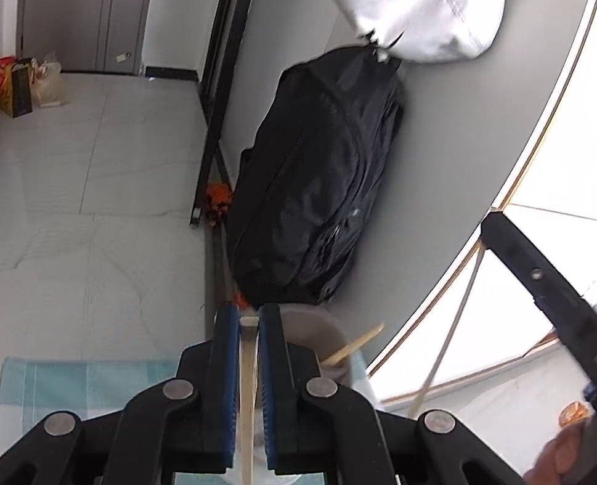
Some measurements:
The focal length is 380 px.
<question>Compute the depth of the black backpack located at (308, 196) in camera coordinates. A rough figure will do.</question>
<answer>51 cm</answer>
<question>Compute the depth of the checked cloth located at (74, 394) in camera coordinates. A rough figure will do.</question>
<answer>34 cm</answer>
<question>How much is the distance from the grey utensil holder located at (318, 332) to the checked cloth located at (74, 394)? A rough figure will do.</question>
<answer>27 cm</answer>
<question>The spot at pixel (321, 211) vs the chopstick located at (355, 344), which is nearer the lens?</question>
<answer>the chopstick located at (355, 344)</answer>
